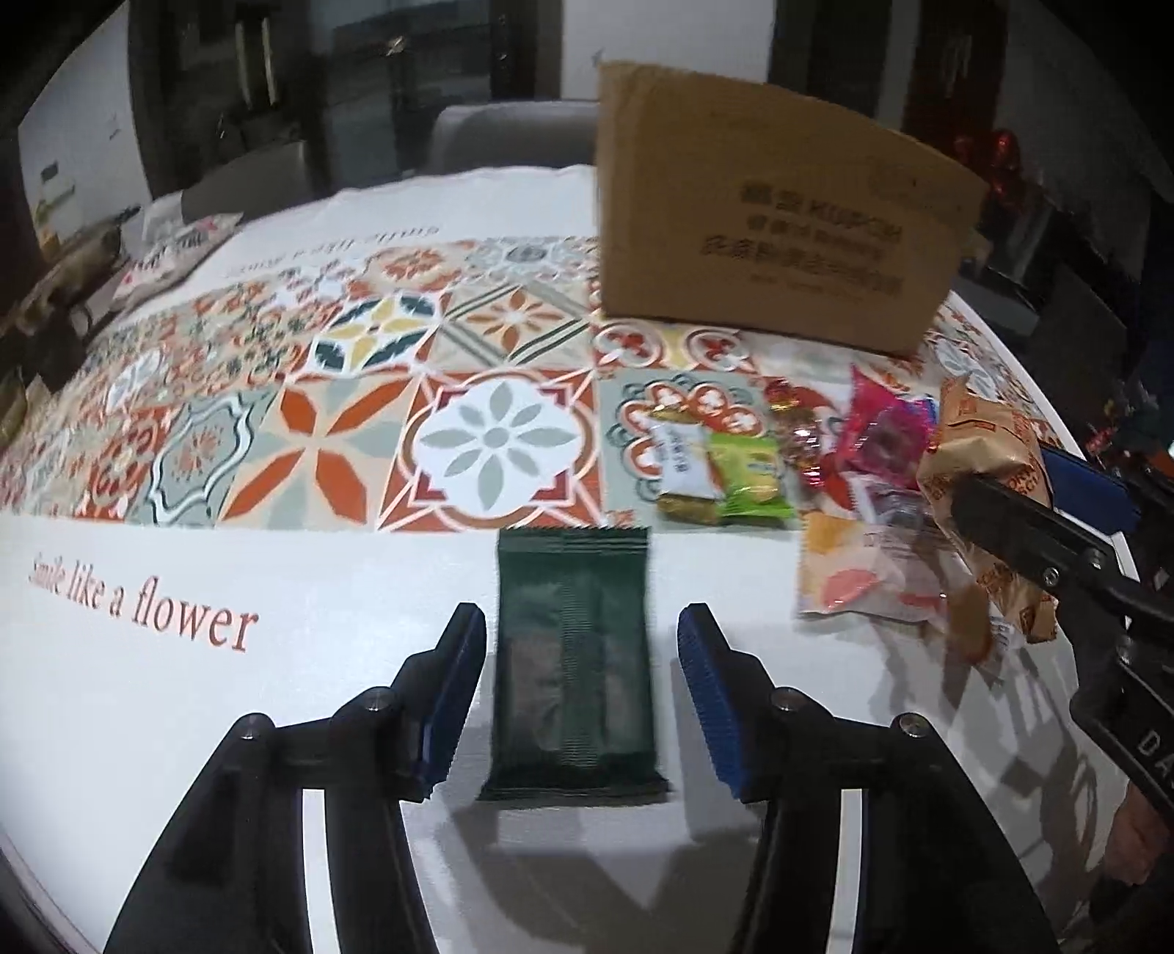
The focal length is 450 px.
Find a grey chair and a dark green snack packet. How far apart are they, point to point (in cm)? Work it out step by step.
Grey chair: at (507, 136), depth ≈ 49.5 cm
Dark green snack packet: at (573, 661), depth ≈ 12.5 cm
Difference in the image plane ≈ 58.5 cm
Depth difference = 49.5 - 12.5 = 37.0 cm
Straight-line distance = √(difference in the image plane² + depth difference²) = √(58.5² + 37.0²) = 69.2 cm
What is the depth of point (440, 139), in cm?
48.7
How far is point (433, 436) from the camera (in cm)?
19.1
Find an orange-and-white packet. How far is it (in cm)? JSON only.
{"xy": [859, 580], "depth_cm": 13.1}
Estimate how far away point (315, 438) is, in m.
0.190
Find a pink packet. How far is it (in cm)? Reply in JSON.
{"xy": [885, 430], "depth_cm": 17.5}
